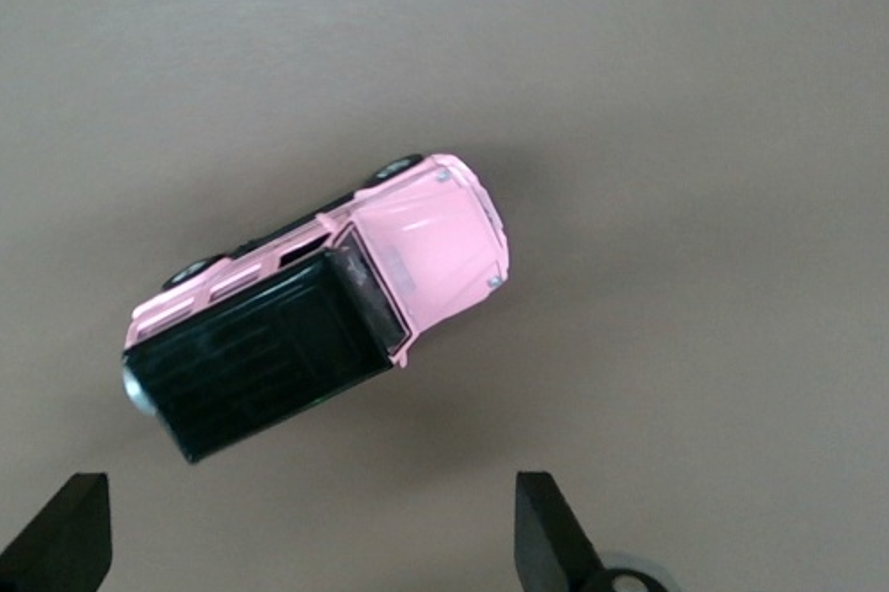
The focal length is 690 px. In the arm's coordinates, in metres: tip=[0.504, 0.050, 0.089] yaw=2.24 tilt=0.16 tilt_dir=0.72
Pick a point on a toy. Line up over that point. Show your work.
Toy: pixel (267, 328)
Going straight down, the gripper lands at: (321, 400)
Error right in the image ≈ -0.014 m
Error up in the image ≈ 0.024 m
Image right, in the arm's axes = (cos(yaw), sin(yaw)) = (cos(2.24), sin(2.24)) = (-0.620, 0.784)
Image up, in the arm's axes = (-sin(yaw), cos(yaw)) = (-0.784, -0.620)
Move = error right * image right + error up * image up = -0.014 * (-0.620, 0.784) + 0.024 * (-0.784, -0.620) = (-0.010, -0.026) m
Target = tip + move = (0.504, 0.050) + (-0.010, -0.026) = (0.494, 0.024) m
Distance to move = sqrt((-0.010)^2 + (-0.026)^2) = 0.028 m
Lined up to begin with (within 0.02 m)? 0.028 >= 0.02, so no
